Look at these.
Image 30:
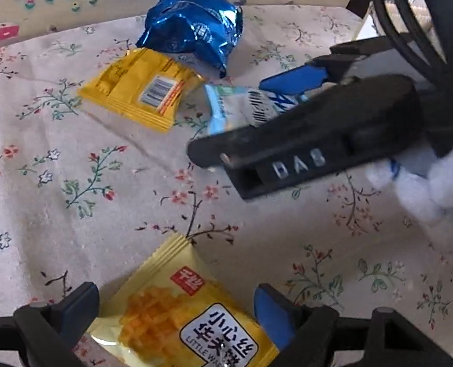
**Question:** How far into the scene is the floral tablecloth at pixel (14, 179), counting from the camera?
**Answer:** 16.6 cm

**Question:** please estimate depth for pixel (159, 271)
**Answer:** 14.1 cm

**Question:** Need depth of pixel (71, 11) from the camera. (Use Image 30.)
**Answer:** 25.0 cm

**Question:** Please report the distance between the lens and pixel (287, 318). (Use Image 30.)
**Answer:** 10.1 cm

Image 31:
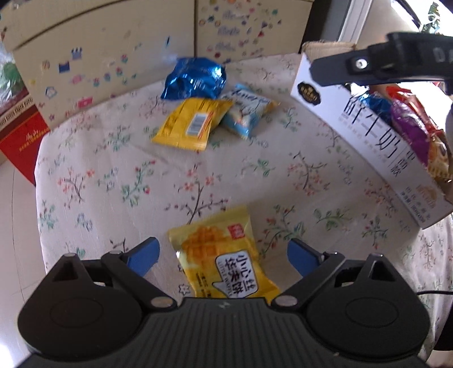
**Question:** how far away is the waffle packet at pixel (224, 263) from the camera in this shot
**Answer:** 13.0 cm

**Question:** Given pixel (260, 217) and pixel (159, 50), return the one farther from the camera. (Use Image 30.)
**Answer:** Pixel (159, 50)

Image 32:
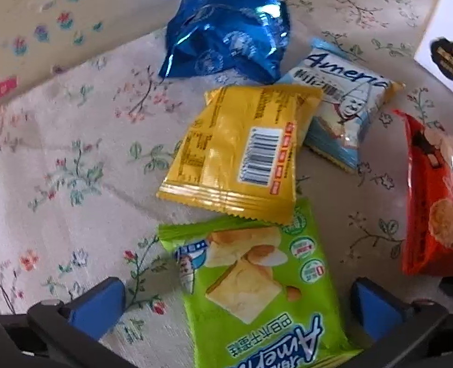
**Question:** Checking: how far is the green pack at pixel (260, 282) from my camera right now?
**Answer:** 13.5 cm

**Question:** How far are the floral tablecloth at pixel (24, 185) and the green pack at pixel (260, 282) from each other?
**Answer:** 14.9 cm

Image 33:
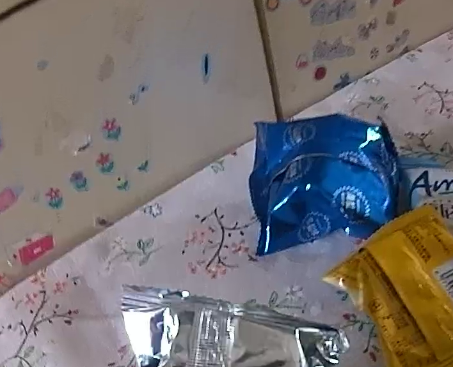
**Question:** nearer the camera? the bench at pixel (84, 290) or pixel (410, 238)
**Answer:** Pixel (410, 238)

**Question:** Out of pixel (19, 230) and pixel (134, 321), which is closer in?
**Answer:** Pixel (134, 321)

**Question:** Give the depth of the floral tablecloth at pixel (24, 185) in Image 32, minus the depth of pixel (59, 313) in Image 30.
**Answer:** 9.2 cm

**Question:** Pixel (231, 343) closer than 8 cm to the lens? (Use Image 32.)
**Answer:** No

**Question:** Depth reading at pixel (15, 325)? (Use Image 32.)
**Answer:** 7.4 cm

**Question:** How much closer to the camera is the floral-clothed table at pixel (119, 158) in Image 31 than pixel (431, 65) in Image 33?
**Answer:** 15.8 cm

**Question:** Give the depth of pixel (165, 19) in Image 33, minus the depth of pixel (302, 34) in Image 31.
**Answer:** -8.9 cm

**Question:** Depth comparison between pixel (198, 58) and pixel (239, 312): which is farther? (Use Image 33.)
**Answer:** Pixel (198, 58)

